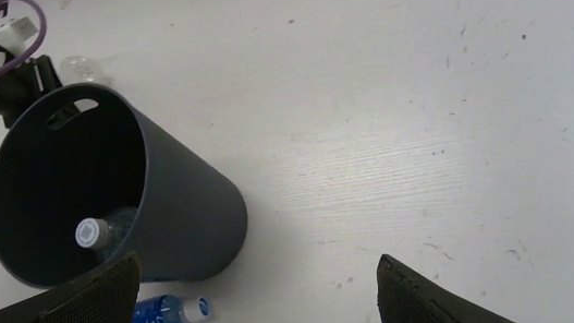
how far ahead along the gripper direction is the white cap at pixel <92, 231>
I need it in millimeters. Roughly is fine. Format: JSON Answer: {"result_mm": 169}
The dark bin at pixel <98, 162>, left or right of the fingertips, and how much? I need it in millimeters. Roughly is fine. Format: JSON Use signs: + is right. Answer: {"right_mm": -204}
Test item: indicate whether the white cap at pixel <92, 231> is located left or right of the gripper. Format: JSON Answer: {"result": "left"}
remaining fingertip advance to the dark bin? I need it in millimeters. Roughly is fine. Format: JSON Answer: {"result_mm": 285}
